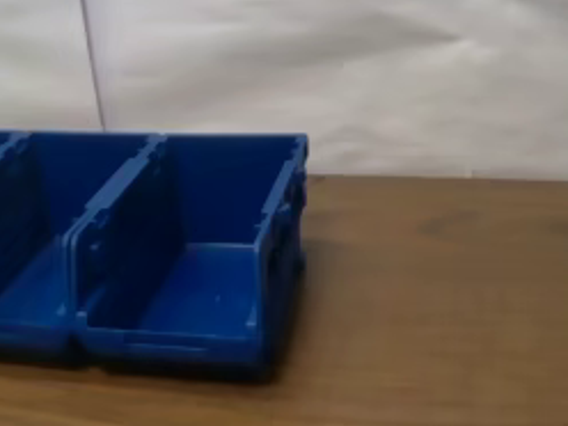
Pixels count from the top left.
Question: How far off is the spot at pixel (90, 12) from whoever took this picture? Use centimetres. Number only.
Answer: 58.5

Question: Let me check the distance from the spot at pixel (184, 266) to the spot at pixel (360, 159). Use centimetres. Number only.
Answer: 18.4

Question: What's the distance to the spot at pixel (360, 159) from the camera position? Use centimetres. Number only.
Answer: 60.0

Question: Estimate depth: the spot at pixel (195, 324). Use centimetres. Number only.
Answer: 43.2

